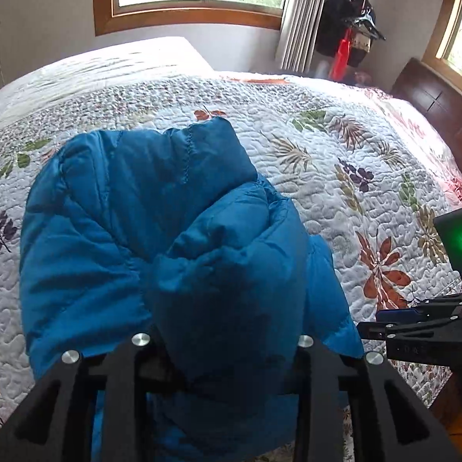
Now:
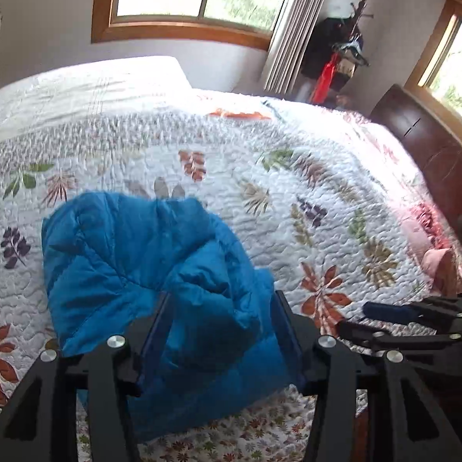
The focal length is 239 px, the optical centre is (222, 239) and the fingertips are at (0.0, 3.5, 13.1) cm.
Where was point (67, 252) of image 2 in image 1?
[45, 212]
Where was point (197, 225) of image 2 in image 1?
[228, 159]
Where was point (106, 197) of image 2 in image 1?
[102, 134]
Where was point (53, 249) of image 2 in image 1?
[30, 212]
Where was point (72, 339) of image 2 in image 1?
[41, 341]
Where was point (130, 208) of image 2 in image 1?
[133, 144]
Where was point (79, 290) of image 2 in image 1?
[53, 264]
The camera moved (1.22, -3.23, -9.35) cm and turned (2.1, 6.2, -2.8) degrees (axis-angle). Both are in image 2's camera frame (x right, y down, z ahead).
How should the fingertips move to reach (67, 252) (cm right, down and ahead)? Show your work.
Same point in image 1: (45, 212)
Lens distortion: too large to triangulate
Depth by eye ≈ 22.1 cm
Right of the camera ≈ -17.0 cm
Down from the camera ≈ 1.4 cm
Offset = (right, down, depth) - fingertips = (-17.0, 1.4, 22.1) - (0.0, 3.5, 13.1) = (-17.0, -2.1, 9.0) cm
Between the fingers? no
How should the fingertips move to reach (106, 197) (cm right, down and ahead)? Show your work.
Same point in image 1: (102, 134)
Lens distortion: too large to triangulate
Depth by eye ≈ 25.0 cm
Right of the camera ≈ -13.4 cm
Down from the camera ≈ -4.9 cm
Offset = (right, down, depth) - fingertips = (-13.4, -4.9, 25.0) - (0.0, 3.5, 13.1) = (-13.4, -8.4, 11.9) cm
Between the fingers? no
